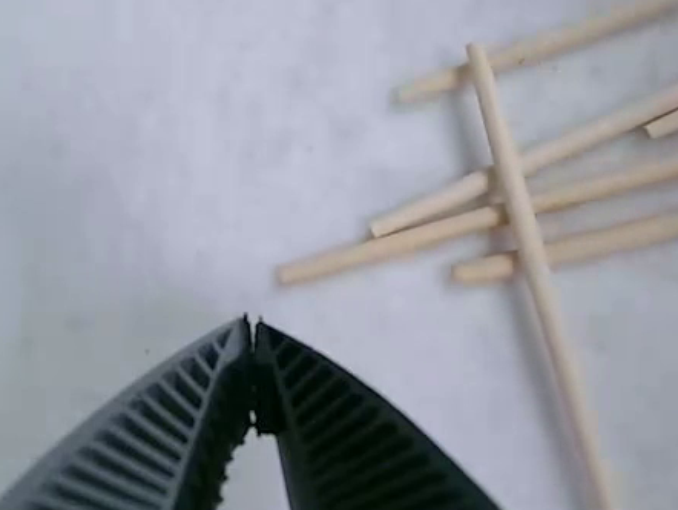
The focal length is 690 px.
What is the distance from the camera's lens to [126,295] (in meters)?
0.184

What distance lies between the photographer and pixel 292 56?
0.609ft

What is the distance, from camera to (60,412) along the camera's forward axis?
0.598 feet

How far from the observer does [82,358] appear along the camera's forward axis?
18.4cm

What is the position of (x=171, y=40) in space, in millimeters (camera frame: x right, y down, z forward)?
(-48, -62, 195)

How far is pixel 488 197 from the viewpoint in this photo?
167 millimetres

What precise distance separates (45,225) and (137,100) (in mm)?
44

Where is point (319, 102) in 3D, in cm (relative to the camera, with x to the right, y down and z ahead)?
(-0.5, -4.0, 18.2)

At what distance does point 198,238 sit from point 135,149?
0.110 feet

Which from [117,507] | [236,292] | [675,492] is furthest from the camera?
[236,292]

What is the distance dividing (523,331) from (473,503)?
77 mm

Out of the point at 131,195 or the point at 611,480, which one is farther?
the point at 131,195

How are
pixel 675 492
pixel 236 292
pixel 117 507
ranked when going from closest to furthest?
1. pixel 117 507
2. pixel 675 492
3. pixel 236 292

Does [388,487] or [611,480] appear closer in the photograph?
[388,487]

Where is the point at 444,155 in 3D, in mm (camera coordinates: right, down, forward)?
(26, -24, 172)

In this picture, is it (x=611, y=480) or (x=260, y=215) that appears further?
(x=260, y=215)

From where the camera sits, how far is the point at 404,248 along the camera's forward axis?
16.8 centimetres

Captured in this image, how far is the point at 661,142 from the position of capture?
0.159 m

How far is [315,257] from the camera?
0.576 feet

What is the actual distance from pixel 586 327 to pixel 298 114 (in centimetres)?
8.7

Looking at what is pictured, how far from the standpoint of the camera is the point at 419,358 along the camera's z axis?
16.5 cm

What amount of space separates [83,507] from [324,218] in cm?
10.4
